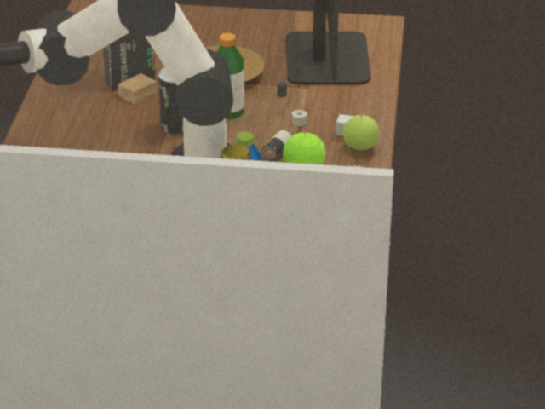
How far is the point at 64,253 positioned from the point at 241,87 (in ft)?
2.011

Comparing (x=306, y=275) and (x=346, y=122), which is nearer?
(x=306, y=275)

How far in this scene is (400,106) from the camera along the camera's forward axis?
461.2cm

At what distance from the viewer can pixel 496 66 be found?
4812mm

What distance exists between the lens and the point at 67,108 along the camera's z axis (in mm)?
3181

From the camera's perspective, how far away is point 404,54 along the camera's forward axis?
487.6 cm

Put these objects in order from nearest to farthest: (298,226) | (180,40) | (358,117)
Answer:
(298,226)
(180,40)
(358,117)

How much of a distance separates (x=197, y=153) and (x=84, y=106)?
0.367m

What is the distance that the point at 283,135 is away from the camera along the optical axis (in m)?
3.037

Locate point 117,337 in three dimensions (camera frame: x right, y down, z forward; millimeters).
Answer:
(-264, 227, 2761)

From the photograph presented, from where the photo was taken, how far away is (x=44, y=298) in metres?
2.732

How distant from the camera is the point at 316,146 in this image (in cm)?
294.7

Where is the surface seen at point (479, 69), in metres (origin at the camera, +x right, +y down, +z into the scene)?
(0.610, -0.399, 4.798)

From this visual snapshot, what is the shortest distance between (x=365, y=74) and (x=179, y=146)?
1.605 feet

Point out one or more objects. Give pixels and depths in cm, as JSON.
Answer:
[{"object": "battery", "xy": [275, 145], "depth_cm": 300.9}, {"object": "monitor", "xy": [316, 54], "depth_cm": 332.2}]

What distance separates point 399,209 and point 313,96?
0.996m

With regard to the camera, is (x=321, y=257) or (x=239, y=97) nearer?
(x=321, y=257)

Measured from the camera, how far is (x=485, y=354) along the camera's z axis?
12.039 ft
